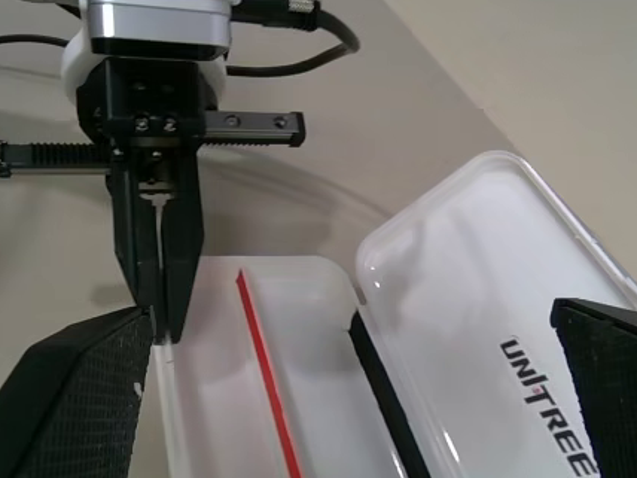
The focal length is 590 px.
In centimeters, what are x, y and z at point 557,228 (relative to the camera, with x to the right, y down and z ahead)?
(8.6, -0.4, 21.3)

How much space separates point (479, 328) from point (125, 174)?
0.472 ft

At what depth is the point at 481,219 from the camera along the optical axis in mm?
234

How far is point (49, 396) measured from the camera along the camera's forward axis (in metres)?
0.064

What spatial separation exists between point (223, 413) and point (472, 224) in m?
0.124

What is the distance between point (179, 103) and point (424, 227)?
112mm

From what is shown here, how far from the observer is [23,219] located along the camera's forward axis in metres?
0.284

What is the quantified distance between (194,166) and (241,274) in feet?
0.230

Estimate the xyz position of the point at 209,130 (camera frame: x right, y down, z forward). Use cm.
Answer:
(-4.2, -4.1, 22.4)

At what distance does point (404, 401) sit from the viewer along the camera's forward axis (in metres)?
0.233

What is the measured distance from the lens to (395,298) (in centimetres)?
25.0

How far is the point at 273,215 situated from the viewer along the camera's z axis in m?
0.320

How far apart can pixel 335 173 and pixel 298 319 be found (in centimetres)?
12.0

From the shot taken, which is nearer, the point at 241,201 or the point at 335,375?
the point at 335,375

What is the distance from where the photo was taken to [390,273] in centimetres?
25.5

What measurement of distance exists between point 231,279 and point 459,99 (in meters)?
0.273

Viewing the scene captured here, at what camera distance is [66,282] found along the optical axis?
0.847ft

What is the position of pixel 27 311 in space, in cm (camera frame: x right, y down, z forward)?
(-12.4, 3.1, 24.4)

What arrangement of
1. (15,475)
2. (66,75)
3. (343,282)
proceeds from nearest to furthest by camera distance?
1. (15,475)
2. (66,75)
3. (343,282)

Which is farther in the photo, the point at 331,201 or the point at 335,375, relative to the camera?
the point at 331,201

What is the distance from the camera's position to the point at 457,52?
52.9 centimetres

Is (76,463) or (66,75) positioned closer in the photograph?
(76,463)

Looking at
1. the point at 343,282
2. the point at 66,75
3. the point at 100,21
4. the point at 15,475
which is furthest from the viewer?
the point at 343,282
